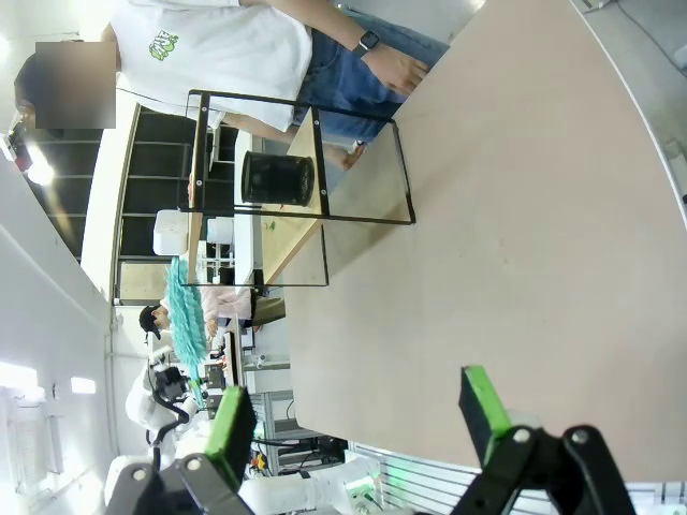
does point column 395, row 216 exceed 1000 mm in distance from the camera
no
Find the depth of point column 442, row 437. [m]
0.526 m
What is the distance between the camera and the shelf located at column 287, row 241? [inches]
27.9 in
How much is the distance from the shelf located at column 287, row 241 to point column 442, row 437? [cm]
43.4 cm
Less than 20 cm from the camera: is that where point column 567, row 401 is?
no
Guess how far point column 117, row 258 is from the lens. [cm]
562.6 cm
